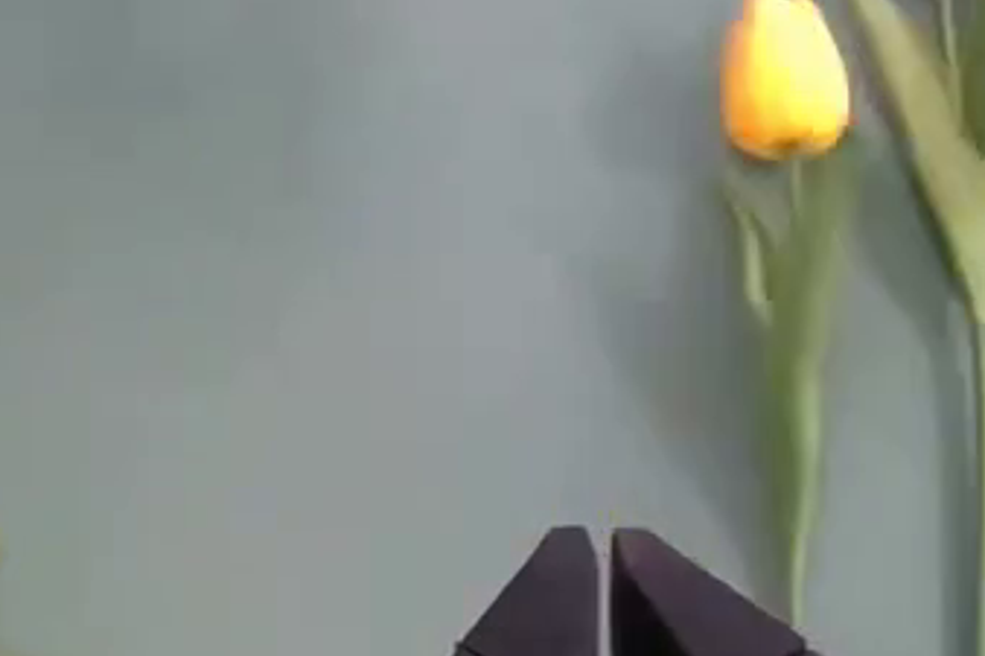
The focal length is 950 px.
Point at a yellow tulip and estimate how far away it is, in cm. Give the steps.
Position in the image: (785, 71)
Opposite edges: (724, 72), (846, 72)
Size in the image = 846 - 724 = 122 px
True size ≈ 3.3 cm
Depth = focal length × true size / size in the image = 950 × 3.3 / 122 = 25.7 cm
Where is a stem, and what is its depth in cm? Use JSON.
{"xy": [980, 328], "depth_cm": 25.2}
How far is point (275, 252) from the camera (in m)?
0.276
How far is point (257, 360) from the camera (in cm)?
26.7
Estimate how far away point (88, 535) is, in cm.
25.6
